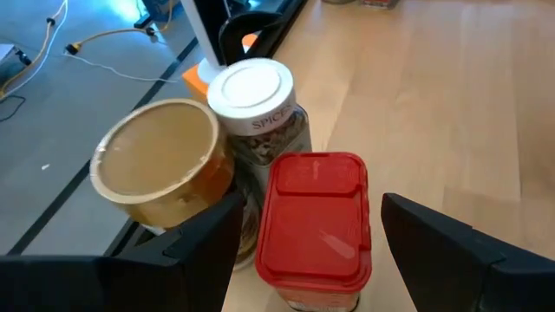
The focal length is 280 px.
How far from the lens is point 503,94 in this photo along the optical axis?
0.808 ft

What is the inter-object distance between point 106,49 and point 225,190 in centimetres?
263.2

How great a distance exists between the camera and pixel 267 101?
0.439 feet

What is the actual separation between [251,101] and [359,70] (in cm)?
19.9

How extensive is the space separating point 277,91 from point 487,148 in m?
0.18

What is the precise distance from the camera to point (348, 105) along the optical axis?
269mm

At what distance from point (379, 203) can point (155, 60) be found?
85.43 inches

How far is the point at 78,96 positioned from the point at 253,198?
2.24 m

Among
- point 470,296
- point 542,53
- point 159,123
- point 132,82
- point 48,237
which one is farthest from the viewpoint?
point 132,82

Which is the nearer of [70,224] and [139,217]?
[139,217]

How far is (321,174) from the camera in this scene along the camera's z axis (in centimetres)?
13.6

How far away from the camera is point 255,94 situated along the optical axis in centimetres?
13.7

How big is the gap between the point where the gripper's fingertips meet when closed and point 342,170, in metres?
0.04

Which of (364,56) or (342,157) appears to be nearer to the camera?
(342,157)

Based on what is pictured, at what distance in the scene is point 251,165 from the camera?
6.04 inches

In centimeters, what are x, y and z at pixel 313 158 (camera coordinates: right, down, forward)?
(1.7, 0.0, 14.3)

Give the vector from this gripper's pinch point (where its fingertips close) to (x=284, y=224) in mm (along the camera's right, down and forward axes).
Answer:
(-8, 10, 16)

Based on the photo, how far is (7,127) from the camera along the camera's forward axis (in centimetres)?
181.1

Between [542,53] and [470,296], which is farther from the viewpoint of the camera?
[542,53]

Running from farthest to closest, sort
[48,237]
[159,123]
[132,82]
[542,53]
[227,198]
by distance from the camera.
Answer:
[132,82], [48,237], [542,53], [159,123], [227,198]

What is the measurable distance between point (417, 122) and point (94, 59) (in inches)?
101.02

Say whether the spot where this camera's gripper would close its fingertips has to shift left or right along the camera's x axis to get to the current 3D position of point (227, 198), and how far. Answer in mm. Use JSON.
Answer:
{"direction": "left", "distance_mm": 29}

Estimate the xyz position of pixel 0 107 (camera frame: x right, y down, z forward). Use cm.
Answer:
(-197.5, -36.7, 196.6)

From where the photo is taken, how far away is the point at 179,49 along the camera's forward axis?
202.9cm

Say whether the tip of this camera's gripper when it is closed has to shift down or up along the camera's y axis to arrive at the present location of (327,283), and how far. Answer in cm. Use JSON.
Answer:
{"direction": "down", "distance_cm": 3.1}

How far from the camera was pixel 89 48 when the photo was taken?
7.405ft

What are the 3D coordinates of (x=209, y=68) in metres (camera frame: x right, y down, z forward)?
(-0.332, -0.428, 1.316)
